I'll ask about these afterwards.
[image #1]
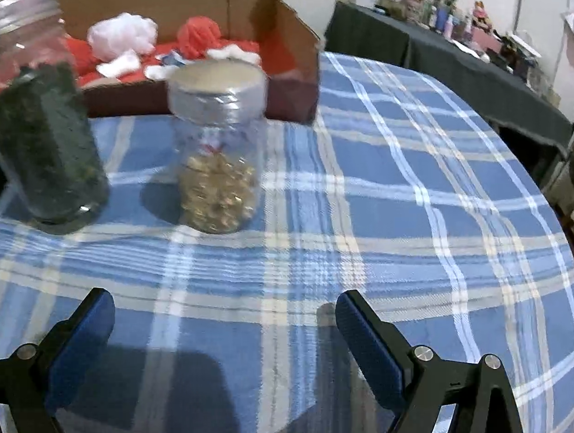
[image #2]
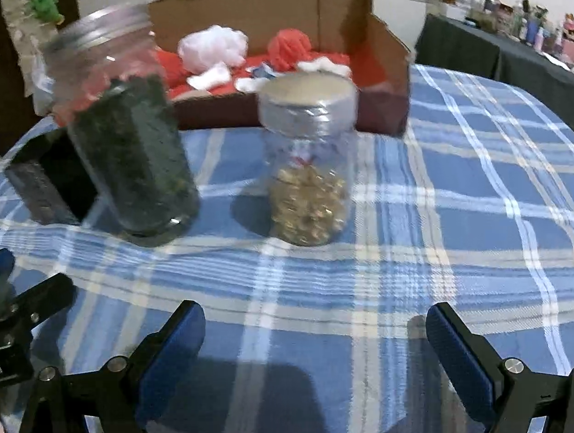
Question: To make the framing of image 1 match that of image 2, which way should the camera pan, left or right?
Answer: Left

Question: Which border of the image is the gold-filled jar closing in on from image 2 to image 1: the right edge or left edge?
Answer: Left edge

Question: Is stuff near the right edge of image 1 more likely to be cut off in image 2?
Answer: Yes

